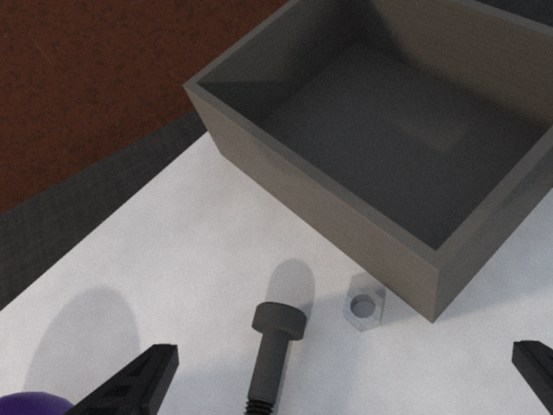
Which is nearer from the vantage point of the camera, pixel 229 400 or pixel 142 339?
pixel 229 400

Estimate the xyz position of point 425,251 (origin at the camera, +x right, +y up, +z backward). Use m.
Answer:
(0.050, -0.015, -0.152)

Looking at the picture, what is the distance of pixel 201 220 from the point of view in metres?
0.252

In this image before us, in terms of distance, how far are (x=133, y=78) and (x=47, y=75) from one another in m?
0.103

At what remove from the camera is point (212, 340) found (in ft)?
0.703

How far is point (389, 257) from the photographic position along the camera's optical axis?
175 millimetres

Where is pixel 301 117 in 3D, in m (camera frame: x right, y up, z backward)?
(0.015, 0.053, -0.271)

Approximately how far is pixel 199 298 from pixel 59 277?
8.6 centimetres

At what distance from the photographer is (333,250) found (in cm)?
22.3

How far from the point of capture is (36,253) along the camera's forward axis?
270mm

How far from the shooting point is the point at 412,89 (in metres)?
0.261

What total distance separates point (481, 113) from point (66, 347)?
0.804 feet

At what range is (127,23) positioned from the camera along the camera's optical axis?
57.0 centimetres

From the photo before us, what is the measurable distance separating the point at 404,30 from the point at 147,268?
0.191 metres

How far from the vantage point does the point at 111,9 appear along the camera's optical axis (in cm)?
55.0
